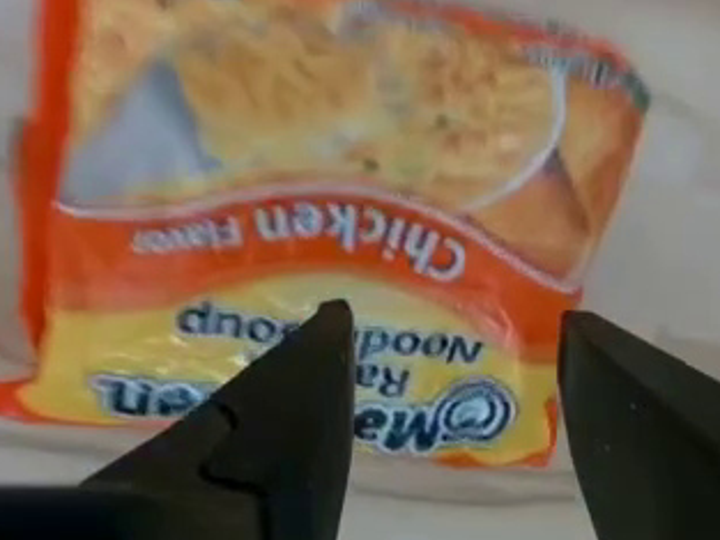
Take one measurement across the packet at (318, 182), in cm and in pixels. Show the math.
Real size ~ 12.9 cm
Opposite edges: (23, 151), (613, 214)
Size in the image = sqrt((613 - 23)**2 + (214 - 151)**2) = 593 px
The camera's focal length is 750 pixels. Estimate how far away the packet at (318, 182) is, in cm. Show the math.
Distance from the camera = focal length * real size / size in the image = 750 * 12.9 / 593 = 16.3 cm
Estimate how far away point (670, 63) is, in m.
0.197
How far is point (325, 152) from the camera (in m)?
0.158
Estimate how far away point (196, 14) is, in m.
0.151
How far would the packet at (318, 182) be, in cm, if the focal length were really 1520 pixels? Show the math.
Distance from the camera = focal length * real size / size in the image = 1520 * 12.9 / 593 = 33.1 cm
